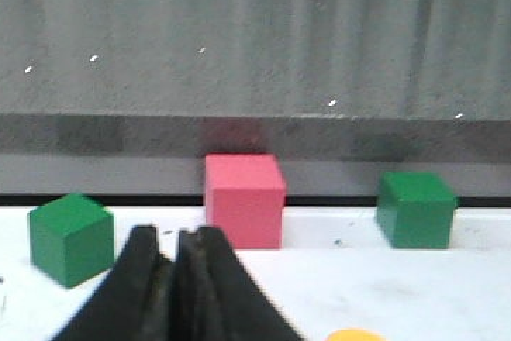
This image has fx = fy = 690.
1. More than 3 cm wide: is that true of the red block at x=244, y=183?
Yes.
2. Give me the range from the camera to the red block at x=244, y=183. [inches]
22.0 in.
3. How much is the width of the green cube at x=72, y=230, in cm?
6.4 cm.
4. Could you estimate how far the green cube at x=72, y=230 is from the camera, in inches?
20.1 in.
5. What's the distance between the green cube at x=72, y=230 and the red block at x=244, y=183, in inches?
5.6 in.
